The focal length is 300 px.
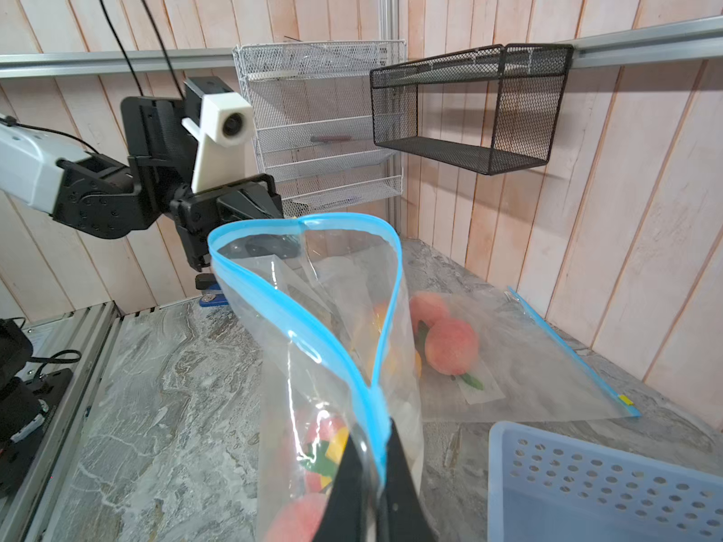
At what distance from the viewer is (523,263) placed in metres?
0.551

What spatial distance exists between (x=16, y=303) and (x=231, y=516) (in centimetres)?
68.3

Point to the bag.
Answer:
[287, 399]

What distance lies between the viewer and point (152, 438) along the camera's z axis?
1.351ft

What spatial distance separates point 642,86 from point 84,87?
2.834 feet

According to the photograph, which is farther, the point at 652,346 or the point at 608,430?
the point at 652,346

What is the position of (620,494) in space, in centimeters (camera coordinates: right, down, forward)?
(23.2, 18.7, 27.1)

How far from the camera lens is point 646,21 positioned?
32.7 centimetres

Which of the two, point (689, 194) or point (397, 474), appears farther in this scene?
point (689, 194)

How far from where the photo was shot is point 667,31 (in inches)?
11.42

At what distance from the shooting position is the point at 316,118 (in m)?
0.684

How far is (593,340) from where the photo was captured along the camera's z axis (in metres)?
0.469

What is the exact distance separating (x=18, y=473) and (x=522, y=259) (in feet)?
2.537

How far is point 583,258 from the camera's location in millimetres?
452

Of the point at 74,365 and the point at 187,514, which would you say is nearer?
the point at 187,514

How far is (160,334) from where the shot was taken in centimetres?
59.2

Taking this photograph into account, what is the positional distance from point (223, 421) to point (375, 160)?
59.1cm

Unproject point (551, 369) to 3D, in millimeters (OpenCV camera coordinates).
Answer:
(276, 133, 436)
